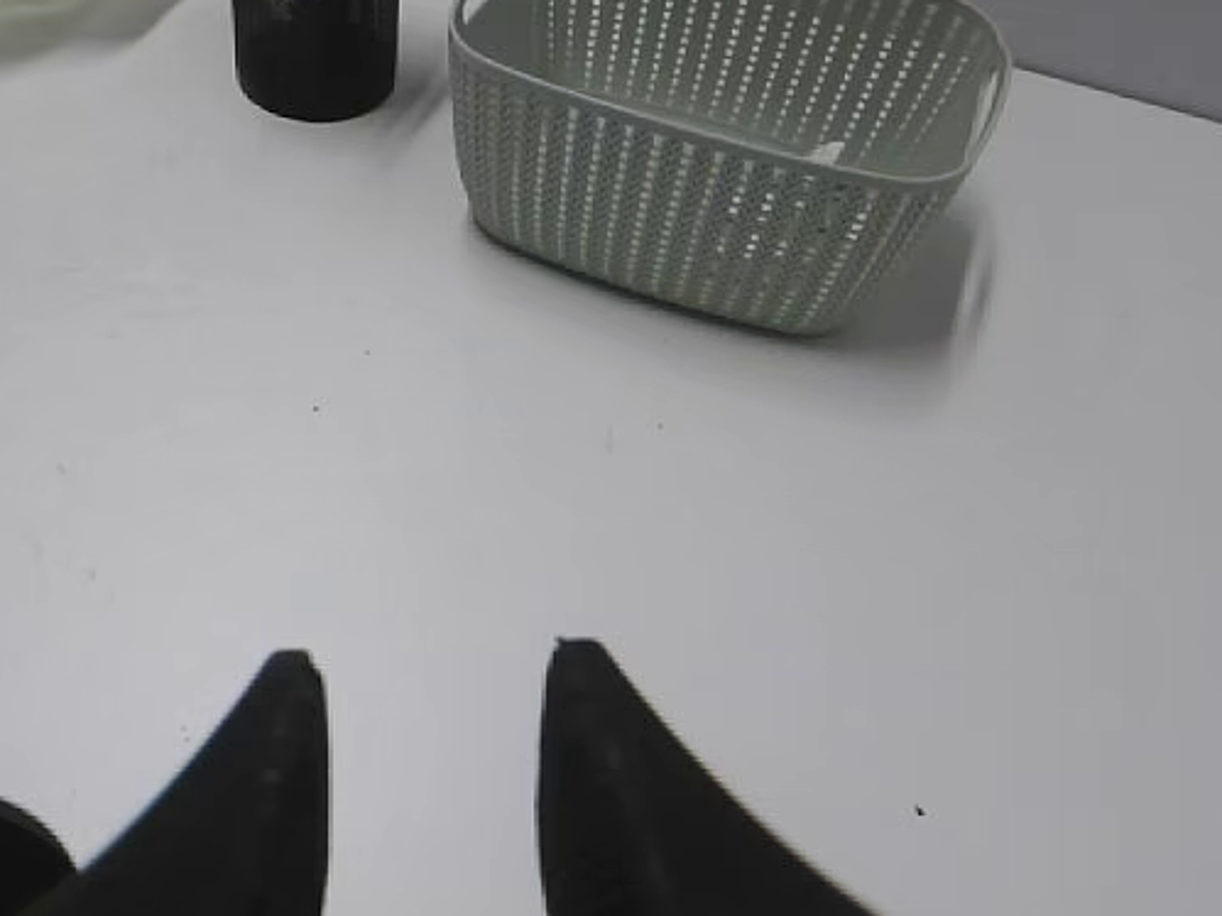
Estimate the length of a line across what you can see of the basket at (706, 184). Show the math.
True span ~ 18.5 cm
Edge pixels: (451, 45), (955, 189)
Span in pixels = sqrt((955 - 451)**2 + (189 - 45)**2) = 524 px
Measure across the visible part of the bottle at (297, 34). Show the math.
True span ~ 7.1 cm
Edge pixels: (236, 34), (395, 34)
Span in pixels = 395 - 236 = 159 px
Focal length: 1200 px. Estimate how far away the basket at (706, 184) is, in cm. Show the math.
Depth = focal length * true span / span in pixels = 1200 * 18.5 / 524 = 42.4 cm
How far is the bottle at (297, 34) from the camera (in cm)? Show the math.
Depth = focal length * true span / span in pixels = 1200 * 7.1 / 159 = 53.6 cm
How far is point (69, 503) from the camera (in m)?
0.410
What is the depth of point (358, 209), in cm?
51.8
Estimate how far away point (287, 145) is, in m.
0.543
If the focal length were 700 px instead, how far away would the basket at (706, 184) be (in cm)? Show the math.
Depth = focal length * true span / span in pixels = 700 * 18.5 / 524 = 24.7 cm
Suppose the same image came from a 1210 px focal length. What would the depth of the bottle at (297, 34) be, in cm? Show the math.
Depth = focal length * true span / span in pixels = 1210 * 7.1 / 159 = 54.0 cm
